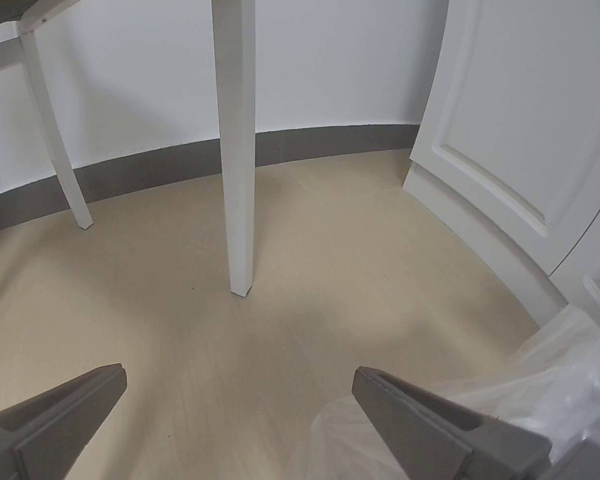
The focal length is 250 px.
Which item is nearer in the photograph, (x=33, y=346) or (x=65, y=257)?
(x=33, y=346)

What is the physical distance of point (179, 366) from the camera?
0.870 ft

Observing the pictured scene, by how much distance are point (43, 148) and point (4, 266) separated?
26.5 centimetres

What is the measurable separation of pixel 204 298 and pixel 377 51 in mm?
736

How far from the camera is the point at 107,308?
29.3cm

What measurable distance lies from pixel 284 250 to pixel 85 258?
0.369 meters

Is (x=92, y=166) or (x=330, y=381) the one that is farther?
(x=92, y=166)

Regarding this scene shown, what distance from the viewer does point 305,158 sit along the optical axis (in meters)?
0.715

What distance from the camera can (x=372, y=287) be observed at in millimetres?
415

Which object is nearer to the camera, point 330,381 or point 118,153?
point 330,381

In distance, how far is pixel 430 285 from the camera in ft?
1.440

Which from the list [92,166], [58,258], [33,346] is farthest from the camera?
[92,166]

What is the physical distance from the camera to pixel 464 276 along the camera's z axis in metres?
0.469

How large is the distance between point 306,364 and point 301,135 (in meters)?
0.559

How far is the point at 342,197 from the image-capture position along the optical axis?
59.4 cm

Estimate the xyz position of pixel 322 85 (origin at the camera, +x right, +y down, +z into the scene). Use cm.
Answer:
(7.1, -38.5, 58.9)

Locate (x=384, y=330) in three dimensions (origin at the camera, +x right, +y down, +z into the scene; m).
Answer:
(0.127, 0.130, 0.358)

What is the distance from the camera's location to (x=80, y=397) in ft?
0.157

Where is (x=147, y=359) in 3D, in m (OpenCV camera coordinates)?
(-0.187, 0.155, 0.259)

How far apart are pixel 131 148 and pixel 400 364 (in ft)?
2.090

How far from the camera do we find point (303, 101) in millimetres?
593

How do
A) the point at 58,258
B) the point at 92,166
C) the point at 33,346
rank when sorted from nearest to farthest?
1. the point at 33,346
2. the point at 58,258
3. the point at 92,166

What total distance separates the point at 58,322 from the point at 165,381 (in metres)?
0.206
